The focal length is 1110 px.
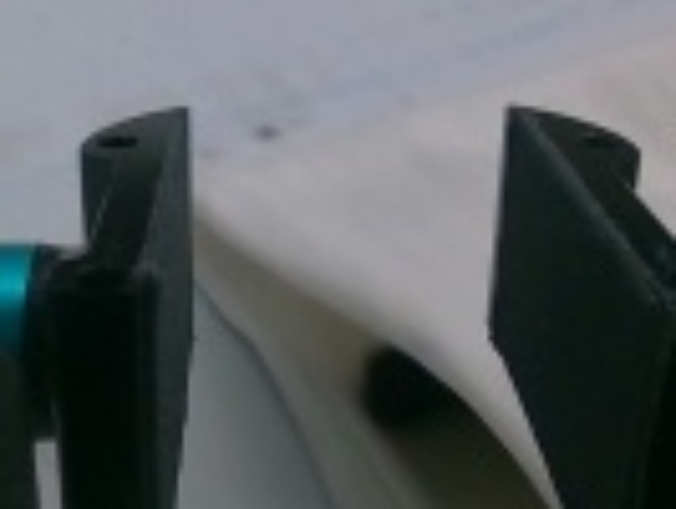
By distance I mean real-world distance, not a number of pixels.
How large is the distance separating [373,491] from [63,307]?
0.085m

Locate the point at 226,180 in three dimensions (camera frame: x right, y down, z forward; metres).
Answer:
(-0.019, -0.012, 0.182)

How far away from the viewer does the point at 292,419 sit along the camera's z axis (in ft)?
0.521

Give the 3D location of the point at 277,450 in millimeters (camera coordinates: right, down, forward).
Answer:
(-9, 27, 155)

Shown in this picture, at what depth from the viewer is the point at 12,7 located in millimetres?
189

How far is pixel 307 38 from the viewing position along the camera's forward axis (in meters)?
0.211

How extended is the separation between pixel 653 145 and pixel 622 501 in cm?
14.9

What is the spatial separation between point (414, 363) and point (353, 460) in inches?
0.78

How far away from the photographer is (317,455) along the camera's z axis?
0.513ft

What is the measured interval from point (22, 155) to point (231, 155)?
0.115 feet

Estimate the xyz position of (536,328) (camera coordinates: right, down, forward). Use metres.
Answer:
(0.019, 0.007, 0.109)

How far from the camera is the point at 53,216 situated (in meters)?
0.166

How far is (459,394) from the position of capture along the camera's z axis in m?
0.168

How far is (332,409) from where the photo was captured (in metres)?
0.162

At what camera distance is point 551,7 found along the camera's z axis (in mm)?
245

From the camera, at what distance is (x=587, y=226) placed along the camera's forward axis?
94 millimetres

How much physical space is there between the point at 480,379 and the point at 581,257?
2.88 inches
